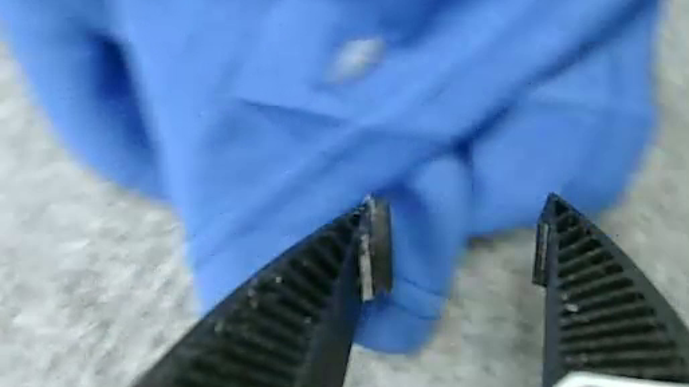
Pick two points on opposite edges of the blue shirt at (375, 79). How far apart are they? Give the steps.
Actual size ≈ 12.9 cm
Endpoints: (28, 79), (652, 79)
Size in the image = 652 - 28 = 624 px
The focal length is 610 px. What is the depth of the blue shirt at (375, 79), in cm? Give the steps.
Depth = focal length · actual size / size in the image = 610 · 12.9 / 624 = 12.6 cm
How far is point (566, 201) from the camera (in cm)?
12.6
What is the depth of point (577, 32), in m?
0.124
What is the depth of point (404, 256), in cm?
12.8
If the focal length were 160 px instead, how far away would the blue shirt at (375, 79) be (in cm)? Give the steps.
Depth = focal length · actual size / size in the image = 160 · 12.9 / 624 = 3.3 cm
